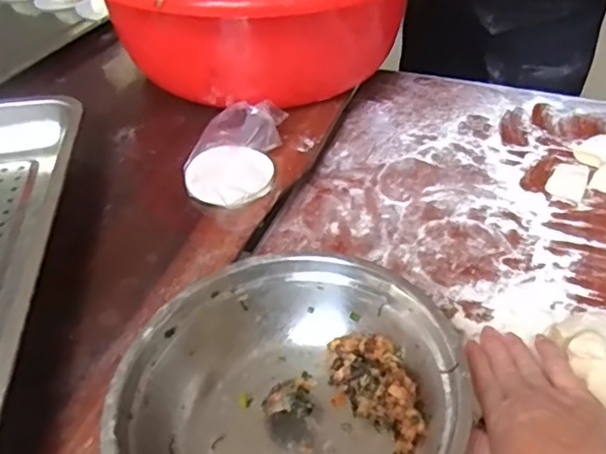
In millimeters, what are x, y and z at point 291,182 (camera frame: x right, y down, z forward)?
(-12, -48, 625)

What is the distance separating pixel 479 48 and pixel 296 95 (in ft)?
1.140

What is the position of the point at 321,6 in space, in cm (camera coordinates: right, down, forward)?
(1.8, -22.3, 57.8)

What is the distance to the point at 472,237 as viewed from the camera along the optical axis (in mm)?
581

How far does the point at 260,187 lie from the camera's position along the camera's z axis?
23.44 inches

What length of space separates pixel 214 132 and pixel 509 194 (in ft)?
1.096

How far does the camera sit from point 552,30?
2.525ft

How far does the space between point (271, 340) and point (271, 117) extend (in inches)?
9.52

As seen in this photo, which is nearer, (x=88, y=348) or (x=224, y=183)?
(x=88, y=348)

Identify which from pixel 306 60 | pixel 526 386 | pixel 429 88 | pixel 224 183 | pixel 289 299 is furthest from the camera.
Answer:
pixel 429 88

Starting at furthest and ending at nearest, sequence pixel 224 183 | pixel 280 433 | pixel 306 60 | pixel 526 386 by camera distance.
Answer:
pixel 306 60
pixel 224 183
pixel 280 433
pixel 526 386

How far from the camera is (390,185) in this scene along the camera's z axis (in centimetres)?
65.1

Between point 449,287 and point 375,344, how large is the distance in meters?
0.108

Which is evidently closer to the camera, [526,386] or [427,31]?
[526,386]

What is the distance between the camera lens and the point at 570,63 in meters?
0.794

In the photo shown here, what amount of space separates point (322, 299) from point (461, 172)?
10.15 inches

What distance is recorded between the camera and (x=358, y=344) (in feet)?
1.556

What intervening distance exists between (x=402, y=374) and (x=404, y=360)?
18 millimetres

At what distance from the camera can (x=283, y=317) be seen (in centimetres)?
50.5

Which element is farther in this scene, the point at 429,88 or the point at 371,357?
the point at 429,88

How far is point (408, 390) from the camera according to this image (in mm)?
445

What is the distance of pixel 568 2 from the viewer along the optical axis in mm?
740

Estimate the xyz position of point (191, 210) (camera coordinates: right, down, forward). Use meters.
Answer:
(-0.108, -0.017, 0.589)
